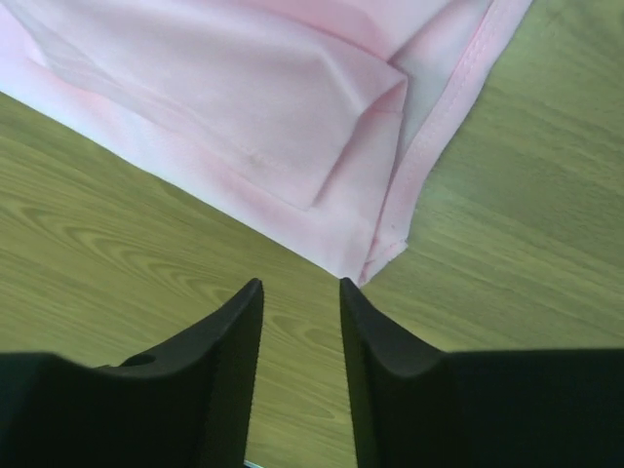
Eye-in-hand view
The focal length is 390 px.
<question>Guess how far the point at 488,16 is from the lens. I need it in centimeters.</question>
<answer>About 14.6 cm.</answer>
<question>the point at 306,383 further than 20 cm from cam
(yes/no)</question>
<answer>Yes.</answer>
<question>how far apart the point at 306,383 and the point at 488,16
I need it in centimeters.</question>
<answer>About 24.8 cm.</answer>
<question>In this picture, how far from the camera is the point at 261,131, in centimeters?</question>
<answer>About 17.7 cm.</answer>
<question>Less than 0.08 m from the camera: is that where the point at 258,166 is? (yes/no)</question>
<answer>No.</answer>
